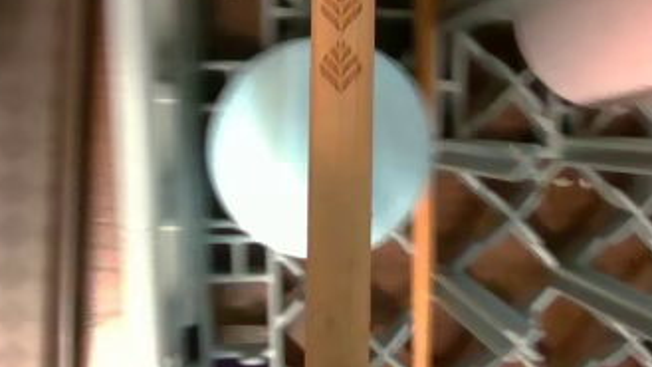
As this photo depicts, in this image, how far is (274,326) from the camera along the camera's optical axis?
259 millimetres

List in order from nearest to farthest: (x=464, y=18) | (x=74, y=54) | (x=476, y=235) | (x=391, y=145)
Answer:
(x=391, y=145) < (x=464, y=18) < (x=74, y=54) < (x=476, y=235)

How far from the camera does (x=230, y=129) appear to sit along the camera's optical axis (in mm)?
161

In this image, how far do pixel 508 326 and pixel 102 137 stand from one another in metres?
0.177

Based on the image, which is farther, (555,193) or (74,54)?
(555,193)

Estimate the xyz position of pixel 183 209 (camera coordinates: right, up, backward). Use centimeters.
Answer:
(-4.4, -0.8, -19.9)

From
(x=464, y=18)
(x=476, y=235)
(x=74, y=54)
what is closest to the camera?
(x=464, y=18)

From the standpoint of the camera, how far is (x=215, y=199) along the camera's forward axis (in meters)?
0.252

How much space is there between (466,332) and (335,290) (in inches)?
8.41

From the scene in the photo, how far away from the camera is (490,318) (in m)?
0.254

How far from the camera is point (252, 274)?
258 millimetres

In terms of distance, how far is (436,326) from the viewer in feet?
0.904

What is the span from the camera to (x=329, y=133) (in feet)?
0.265

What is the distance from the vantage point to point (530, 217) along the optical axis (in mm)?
284

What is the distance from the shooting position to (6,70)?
24.7 cm

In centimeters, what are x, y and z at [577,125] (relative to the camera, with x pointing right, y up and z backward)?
(10.3, 2.3, -26.6)

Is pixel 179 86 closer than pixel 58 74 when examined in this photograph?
Yes

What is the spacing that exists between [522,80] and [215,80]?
0.393 feet

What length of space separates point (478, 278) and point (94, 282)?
0.162 m

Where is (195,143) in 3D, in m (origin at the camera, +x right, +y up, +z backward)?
(-0.046, 0.014, -0.228)

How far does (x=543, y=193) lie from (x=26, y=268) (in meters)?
0.220

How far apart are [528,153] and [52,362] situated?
0.696 feet

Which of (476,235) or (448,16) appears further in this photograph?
(476,235)
